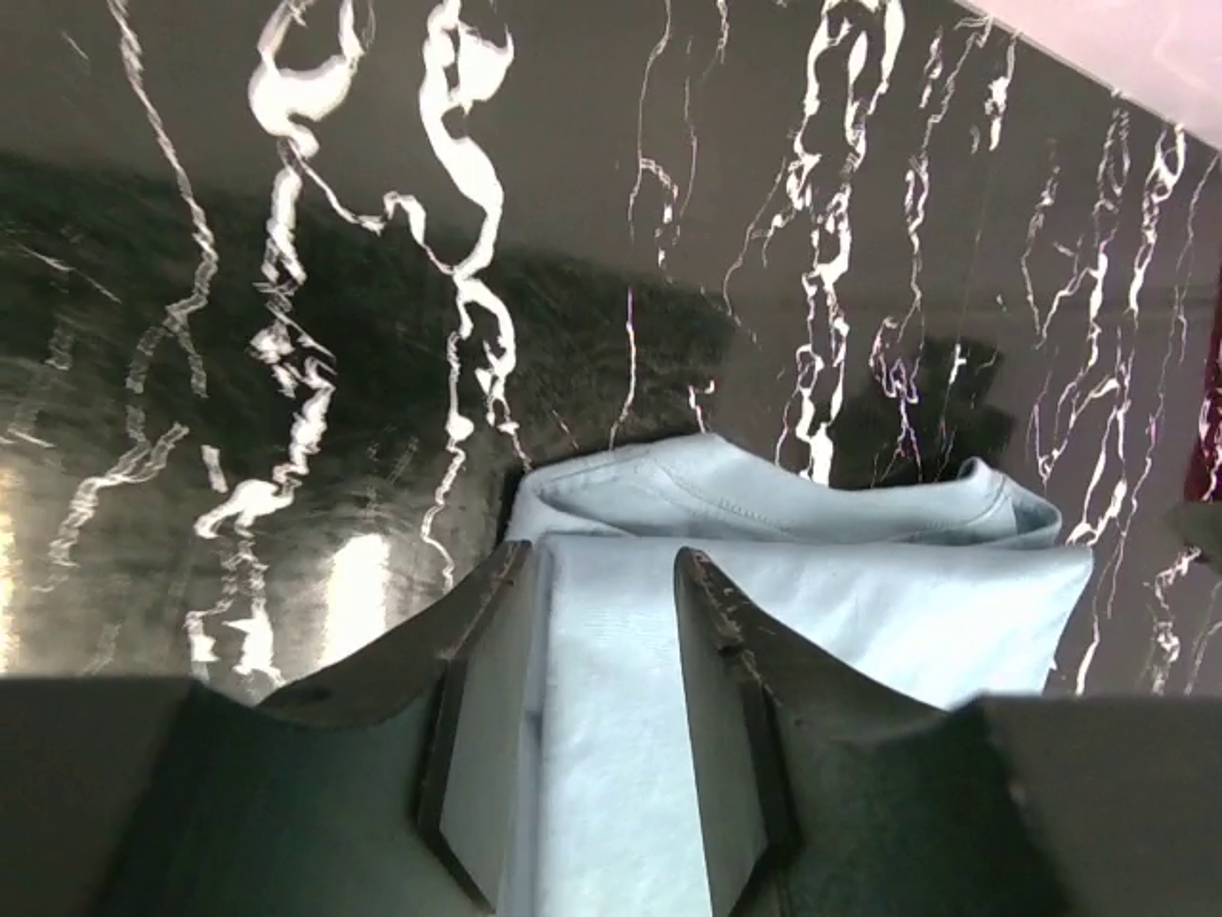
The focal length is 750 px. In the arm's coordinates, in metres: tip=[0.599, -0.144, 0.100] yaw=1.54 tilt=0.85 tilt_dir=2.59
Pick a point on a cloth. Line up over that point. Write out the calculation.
Cloth: pixel (940, 587)
Spot straight below the gripper: (469, 492)
Gap right in the picture: about 0.167 m
Gap up in the picture: about -0.044 m
Picture right, in the arm's axes = (cos(yaw), sin(yaw)) = (cos(1.54), sin(1.54)) = (0.031, 1.000)
Picture up, in the arm's axes = (-sin(yaw), cos(yaw)) = (-1.000, 0.031)
Move = gap right * picture right + gap up * picture up = 0.167 * (0.031, 1.000) + (-0.044) * (-1.000, 0.031) = (0.049, 0.166) m
Target = tip + move = (0.599, -0.144) + (0.049, 0.166) = (0.648, 0.022) m
Length of the move = sqrt(0.049^2 + 0.166^2) = 0.173 m
Lined up already (within 0.02 m)? 0.173 >= 0.02, so no
